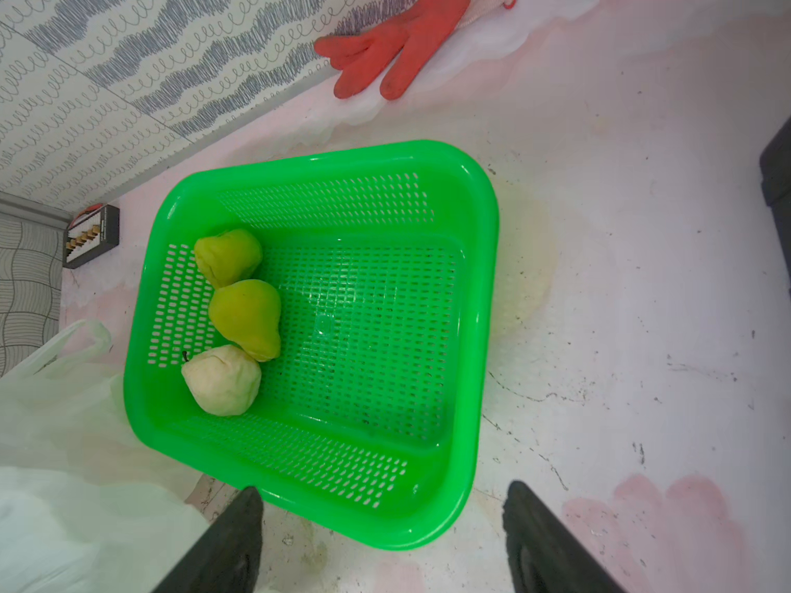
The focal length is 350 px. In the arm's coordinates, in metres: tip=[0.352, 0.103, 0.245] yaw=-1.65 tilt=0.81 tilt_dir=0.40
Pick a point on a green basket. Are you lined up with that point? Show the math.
Green basket: at (472, 303)
Spot straight below the gripper: (475, 445)
Gap right in the image ≈ 0.004 m
Gap up in the image ≈ 0.080 m
Image right, in the arm's axes = (cos(yaw), sin(yaw)) = (cos(-1.65), sin(-1.65)) = (-0.079, -0.997)
Image up, in the arm's axes = (-sin(yaw), cos(yaw)) = (0.997, -0.079)
Move = gap right × image right + gap up × image up = 0.004 × (-0.079, -0.997) + 0.080 × (0.997, -0.079) = (0.079, -0.010) m
Goal = tip + move = (0.352, 0.103) + (0.079, -0.010) = (0.431, 0.093) m
Length of the move = √(0.079² + (-0.010)²) = 0.080 m
Lined up (within 0.02 m)? 0.080 ≥ 0.02, so no
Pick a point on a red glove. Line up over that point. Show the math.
Red glove: at (380, 49)
Spot straight below the gripper: (475, 445)
Gap right in the image ≈ -0.093 m
Gap up in the image ≈ 0.373 m
Image right, in the arm's axes = (cos(yaw), sin(yaw)) = (cos(-1.65), sin(-1.65)) = (-0.079, -0.997)
Image up, in the arm's axes = (-sin(yaw), cos(yaw)) = (0.997, -0.079)
Move = gap right × image right + gap up × image up = -0.093 × (-0.079, -0.997) + 0.373 × (0.997, -0.079) = (0.379, 0.063) m
Goal = tip + move = (0.352, 0.103) + (0.379, 0.063) = (0.731, 0.166) m
Length of the move = √(0.379² + 0.063²) = 0.384 m
Lined up before moving (within 0.02 m)? 0.384 ≥ 0.02, so no
